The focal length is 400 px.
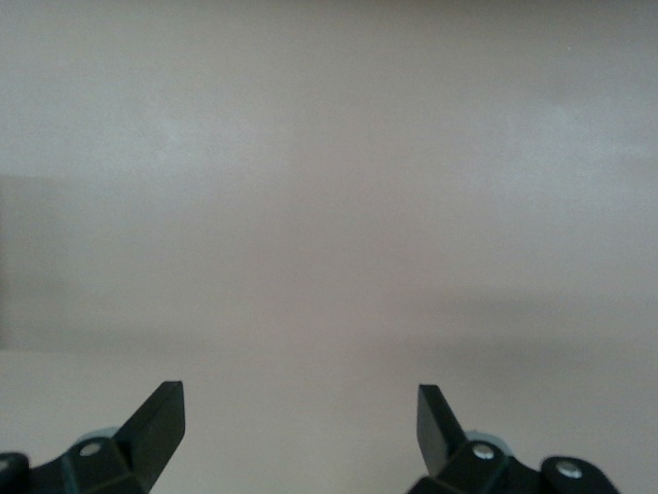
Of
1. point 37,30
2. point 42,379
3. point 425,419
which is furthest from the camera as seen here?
point 42,379

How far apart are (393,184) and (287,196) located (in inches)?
5.75

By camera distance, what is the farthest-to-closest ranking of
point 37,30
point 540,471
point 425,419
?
point 37,30 > point 425,419 > point 540,471

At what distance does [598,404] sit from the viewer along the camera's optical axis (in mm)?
577

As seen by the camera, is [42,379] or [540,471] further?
[42,379]

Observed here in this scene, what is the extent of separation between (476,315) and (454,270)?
0.240 feet

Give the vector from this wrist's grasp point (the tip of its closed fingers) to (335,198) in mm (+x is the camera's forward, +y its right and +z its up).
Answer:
(384, 16, 129)

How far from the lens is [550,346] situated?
1.865 feet

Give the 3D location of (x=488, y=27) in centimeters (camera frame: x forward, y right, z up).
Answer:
(52.0, 20.7, 29.2)

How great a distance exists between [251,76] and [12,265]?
432 millimetres

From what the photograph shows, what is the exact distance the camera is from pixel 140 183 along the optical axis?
54.9 centimetres

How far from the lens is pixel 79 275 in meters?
0.564

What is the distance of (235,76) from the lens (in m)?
0.531

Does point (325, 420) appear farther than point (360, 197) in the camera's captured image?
Yes

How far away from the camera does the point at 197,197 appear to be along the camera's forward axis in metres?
0.550

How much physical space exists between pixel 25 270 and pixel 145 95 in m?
0.304

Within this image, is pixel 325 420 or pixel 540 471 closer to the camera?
pixel 540 471

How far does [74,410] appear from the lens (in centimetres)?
58.8

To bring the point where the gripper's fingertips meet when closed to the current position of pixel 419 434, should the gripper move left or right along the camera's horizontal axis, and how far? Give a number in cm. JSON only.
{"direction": "right", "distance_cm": 4.3}

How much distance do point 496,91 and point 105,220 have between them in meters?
0.565

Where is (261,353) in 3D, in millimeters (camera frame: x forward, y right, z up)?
(575, -101, -151)

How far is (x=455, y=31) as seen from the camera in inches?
20.52

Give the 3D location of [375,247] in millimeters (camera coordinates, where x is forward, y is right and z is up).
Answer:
(555, 61, 2)

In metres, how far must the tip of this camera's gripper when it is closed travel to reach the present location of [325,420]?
0.464

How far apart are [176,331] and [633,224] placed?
2.173 ft

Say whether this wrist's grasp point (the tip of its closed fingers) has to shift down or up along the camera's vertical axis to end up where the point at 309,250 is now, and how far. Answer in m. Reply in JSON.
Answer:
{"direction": "up", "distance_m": 0.057}

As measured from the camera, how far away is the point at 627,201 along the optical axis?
1.783 feet
